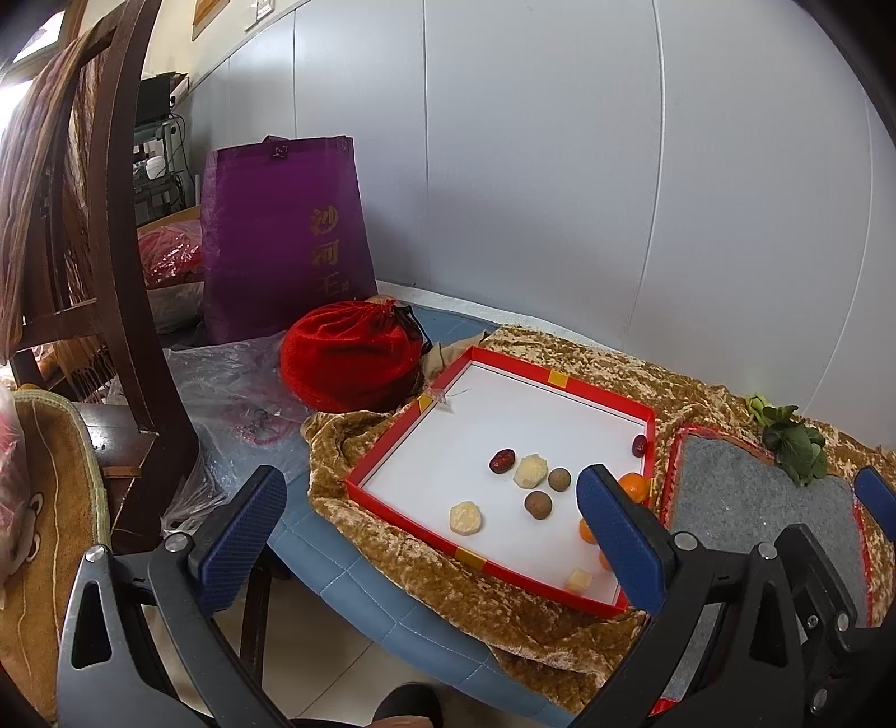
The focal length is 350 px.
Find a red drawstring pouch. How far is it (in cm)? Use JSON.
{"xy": [350, 355], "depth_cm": 36.8}
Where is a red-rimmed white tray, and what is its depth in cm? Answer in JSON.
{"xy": [427, 463], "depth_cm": 33.4}
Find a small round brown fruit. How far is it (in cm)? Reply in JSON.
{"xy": [539, 504], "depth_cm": 27.6}
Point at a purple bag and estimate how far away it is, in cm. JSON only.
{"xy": [284, 238], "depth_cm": 38.3}
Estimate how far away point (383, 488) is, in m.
0.309
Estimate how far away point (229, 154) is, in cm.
29.6
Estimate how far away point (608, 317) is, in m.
0.499
